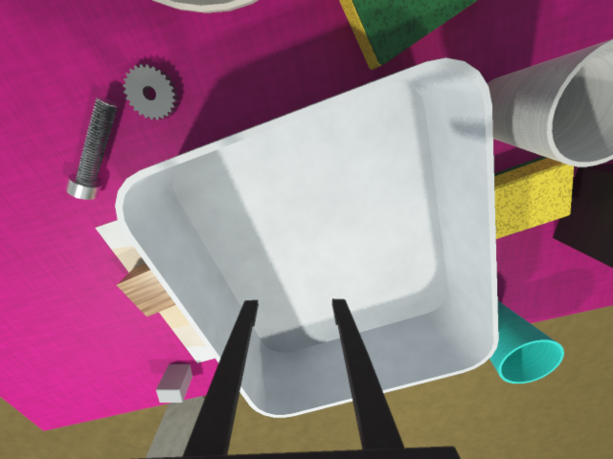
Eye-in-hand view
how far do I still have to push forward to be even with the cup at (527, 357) Roughly 10.1 centimetres
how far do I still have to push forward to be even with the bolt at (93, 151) Roughly 13.5 centimetres
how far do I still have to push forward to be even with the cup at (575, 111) Roughly 10.5 centimetres
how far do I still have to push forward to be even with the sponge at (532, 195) Roughly 12.4 centimetres
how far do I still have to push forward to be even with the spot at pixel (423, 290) Roughly 15.5 centimetres
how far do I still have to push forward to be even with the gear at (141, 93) Roughly 14.2 centimetres
